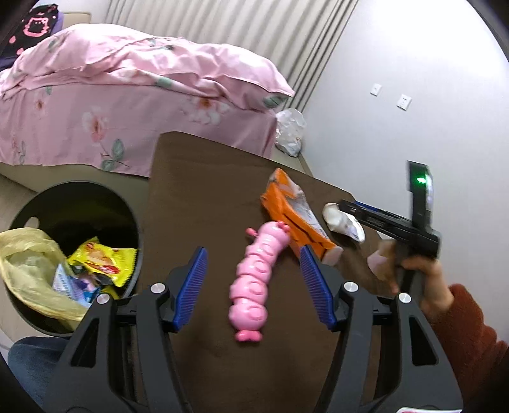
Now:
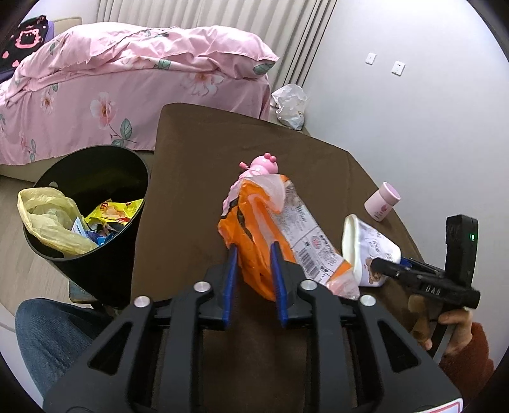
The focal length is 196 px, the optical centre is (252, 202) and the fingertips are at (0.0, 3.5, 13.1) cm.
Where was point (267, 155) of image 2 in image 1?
[280, 223]
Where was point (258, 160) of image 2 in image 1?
[268, 227]
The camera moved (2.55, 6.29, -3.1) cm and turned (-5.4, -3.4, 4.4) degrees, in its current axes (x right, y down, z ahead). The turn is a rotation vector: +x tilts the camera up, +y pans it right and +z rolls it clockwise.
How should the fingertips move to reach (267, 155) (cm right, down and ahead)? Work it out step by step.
Match in image 1: (280, 223)
Lens distortion: small
With the camera's turn undone = (280, 223) rotated by (5.4, 3.4, -4.4) degrees = (293, 202)
Disparity in y = 202 - 155 = 47 px
Pixels from centre = 202 - 202 = 0 px
Depth = (focal length * move down - pixels from centre * move ahead) / disparity = (196 * 6.29 - 0 * (-3.1)) / 47 = (1232.84 - 0) / 47 = 1232.84 / 47 = 26.2 cm
Right of the camera ≈ 2.1 cm
Down from the camera ≈ -6.4 cm
From the fingertips = (right, down, depth) - fingertips = (2.1, -6.4, 26.2) - (0.0, 3.5, 13.1) = (2.1, -9.9, 13.1) cm
Between the fingers? no
